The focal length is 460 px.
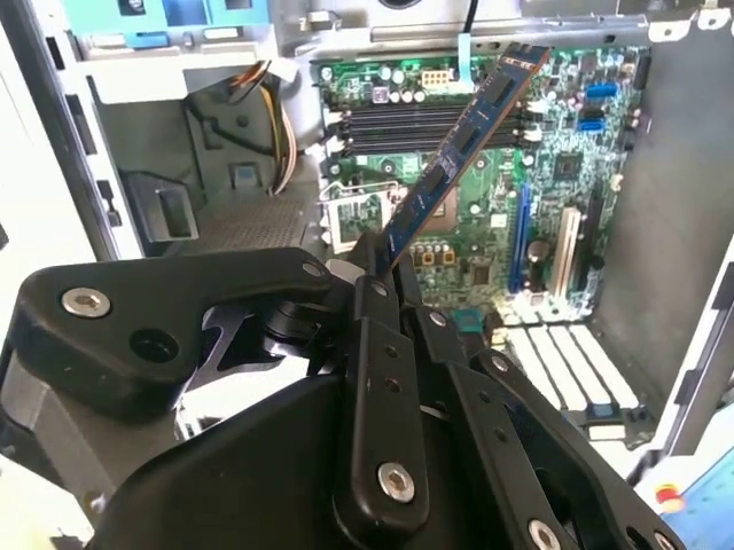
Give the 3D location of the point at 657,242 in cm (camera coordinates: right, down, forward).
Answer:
(22.0, -2.4, 33.9)

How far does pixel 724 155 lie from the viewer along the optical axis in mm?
269

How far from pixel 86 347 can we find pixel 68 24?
18.8 cm

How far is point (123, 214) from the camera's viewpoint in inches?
8.93

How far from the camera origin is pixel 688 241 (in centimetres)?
30.4

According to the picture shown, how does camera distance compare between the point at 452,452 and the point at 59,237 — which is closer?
the point at 452,452

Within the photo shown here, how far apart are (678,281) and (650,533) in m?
0.299

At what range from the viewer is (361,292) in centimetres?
11.5

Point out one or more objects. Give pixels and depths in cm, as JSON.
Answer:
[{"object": "green motherboard", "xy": [562, 150], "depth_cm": 36.4}, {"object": "ram", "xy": [465, 138], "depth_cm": 13.6}]

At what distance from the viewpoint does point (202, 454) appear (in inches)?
2.41

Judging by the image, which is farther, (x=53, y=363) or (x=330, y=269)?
(x=330, y=269)

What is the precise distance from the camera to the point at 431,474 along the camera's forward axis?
0.075 meters

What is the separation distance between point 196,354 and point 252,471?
0.021 m

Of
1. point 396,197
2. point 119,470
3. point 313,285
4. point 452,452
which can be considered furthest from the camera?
point 396,197

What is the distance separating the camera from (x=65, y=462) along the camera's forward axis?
0.065 metres

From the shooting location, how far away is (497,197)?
1.258 feet

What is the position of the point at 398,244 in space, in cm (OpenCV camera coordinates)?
(1.0, -1.0, 14.6)

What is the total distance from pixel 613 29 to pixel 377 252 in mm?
309
